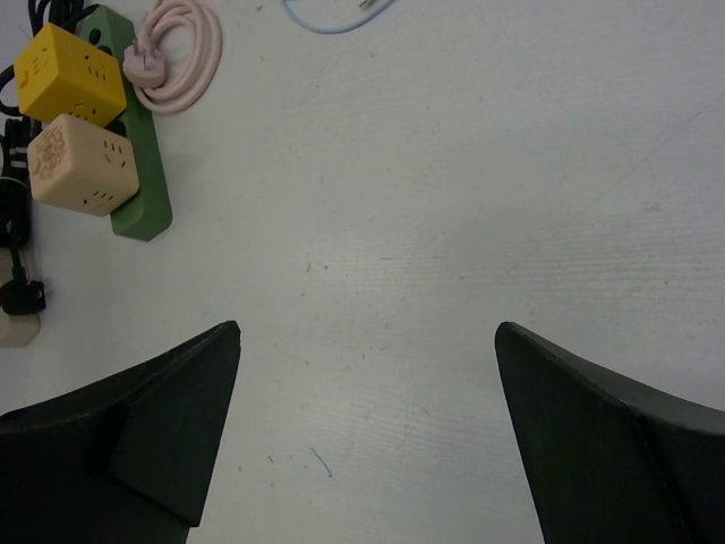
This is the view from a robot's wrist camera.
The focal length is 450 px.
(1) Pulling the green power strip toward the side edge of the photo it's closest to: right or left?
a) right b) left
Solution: b)
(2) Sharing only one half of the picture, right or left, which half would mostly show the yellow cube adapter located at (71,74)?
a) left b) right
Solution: a)
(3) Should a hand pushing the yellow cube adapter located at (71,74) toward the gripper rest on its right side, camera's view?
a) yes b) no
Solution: b)
